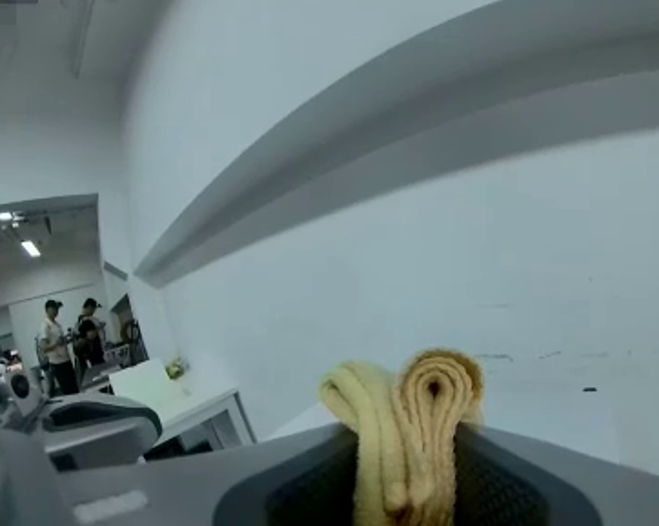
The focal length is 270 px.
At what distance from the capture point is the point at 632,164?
0.226m

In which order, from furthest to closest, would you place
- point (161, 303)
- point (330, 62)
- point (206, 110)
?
point (161, 303)
point (206, 110)
point (330, 62)

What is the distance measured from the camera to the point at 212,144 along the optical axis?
771 mm

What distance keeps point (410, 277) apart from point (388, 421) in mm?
452

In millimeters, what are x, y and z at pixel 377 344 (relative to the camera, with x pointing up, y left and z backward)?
(-183, -103, -593)

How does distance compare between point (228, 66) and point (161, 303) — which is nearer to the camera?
point (228, 66)

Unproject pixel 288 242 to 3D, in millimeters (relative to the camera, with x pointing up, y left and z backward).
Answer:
(55, 113, -786)

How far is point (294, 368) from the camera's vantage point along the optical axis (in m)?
0.851

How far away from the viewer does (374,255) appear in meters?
0.576

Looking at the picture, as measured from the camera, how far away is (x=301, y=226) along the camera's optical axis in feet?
2.423

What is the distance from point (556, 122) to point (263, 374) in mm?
1119

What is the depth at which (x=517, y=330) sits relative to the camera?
36.9cm

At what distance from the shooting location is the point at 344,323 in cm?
66.1

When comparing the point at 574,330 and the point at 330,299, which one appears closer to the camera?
the point at 574,330

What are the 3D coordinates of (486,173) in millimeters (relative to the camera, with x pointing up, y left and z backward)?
(154, -247, -391)

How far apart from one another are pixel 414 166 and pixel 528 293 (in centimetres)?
31.0

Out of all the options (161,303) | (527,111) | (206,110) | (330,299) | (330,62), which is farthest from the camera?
(161,303)

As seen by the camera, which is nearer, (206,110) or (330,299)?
(330,299)

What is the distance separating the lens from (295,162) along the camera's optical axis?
0.729m

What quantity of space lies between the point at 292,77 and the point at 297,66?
23 millimetres

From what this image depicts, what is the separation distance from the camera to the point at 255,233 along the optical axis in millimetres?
904

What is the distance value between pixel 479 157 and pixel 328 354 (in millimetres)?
586

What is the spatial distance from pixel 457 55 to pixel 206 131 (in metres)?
0.709
